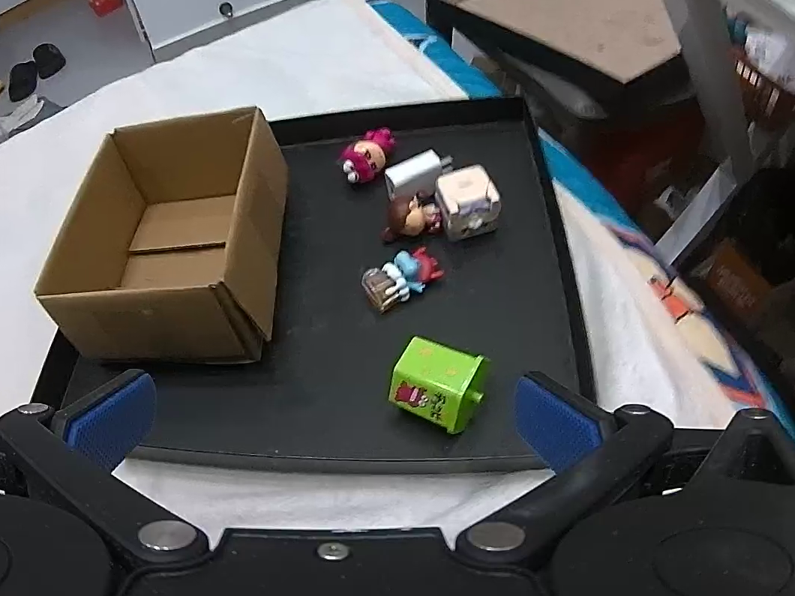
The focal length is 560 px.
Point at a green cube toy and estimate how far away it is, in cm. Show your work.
Position in the image: (436, 382)
Opposite edges: (420, 416), (455, 350)
Size in the image = sqrt((455 - 420)**2 + (416 - 350)**2) = 75 px
Actual size ~ 4.8 cm
Distance = focal length * actual size / size in the image = 560 * 4.8 / 75 = 35.8 cm
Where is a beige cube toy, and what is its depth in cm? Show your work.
Position in the image: (469, 200)
Opposite edges: (459, 170), (478, 233)
Size in the image = sqrt((478 - 459)**2 + (233 - 170)**2) = 66 px
Actual size ~ 5.4 cm
Distance = focal length * actual size / size in the image = 560 * 5.4 / 66 = 45.8 cm
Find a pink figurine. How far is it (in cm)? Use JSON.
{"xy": [369, 152], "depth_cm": 51.0}
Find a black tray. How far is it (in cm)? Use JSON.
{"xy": [310, 406], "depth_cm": 39.2}
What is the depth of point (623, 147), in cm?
67.9
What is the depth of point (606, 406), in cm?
34.0
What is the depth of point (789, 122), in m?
0.484
